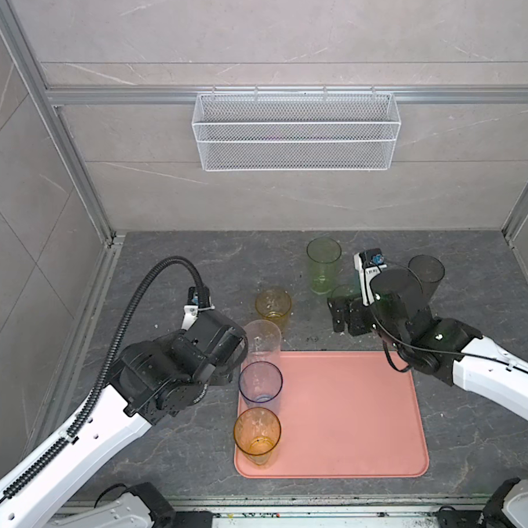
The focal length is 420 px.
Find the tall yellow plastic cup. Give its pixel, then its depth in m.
(258, 434), 0.837 m
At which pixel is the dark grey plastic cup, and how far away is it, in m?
(426, 277), 0.942 m
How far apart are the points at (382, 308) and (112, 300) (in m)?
0.753
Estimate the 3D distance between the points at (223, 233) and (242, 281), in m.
0.191
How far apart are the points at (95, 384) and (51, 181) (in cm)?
72.1
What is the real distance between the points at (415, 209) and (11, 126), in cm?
100.2
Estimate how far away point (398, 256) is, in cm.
118.3
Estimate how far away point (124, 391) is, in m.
0.454
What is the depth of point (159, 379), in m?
0.458
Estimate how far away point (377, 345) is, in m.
0.997
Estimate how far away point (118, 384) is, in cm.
45.8
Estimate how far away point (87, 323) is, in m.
1.063
